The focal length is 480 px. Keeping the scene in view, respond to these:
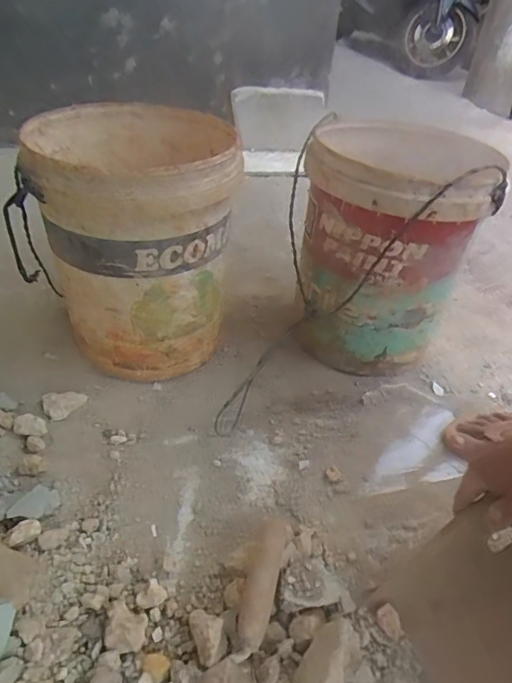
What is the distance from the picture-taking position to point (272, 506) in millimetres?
622

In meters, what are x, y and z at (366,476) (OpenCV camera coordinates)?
(0.152, 0.186, 0.662)

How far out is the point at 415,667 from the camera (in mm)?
465

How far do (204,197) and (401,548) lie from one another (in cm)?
50.8

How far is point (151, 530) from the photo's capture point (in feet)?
1.945

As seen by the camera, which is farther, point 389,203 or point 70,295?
point 70,295

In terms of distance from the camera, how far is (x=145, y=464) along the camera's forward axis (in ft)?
2.189

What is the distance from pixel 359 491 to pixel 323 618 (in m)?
0.194

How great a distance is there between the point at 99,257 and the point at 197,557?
40.7cm

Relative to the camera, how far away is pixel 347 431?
719 mm

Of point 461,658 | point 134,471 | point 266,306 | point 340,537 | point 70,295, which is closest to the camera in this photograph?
point 461,658

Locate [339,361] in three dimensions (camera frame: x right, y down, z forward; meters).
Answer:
(0.150, 0.037, 0.862)

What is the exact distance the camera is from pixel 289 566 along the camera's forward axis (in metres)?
0.522

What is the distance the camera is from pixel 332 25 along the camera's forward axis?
6.075 feet

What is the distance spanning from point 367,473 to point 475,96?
8.079 feet

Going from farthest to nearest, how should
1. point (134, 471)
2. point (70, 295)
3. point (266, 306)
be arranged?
1. point (266, 306)
2. point (70, 295)
3. point (134, 471)

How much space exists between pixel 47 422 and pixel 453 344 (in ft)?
2.514

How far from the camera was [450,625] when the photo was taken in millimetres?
493

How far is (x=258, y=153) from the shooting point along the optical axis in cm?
172.5

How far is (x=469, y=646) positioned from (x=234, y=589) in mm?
242

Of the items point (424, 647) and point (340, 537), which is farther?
point (340, 537)

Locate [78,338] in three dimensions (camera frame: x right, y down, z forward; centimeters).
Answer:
(-30.1, -0.6, 81.3)

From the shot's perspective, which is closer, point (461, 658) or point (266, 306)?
point (461, 658)
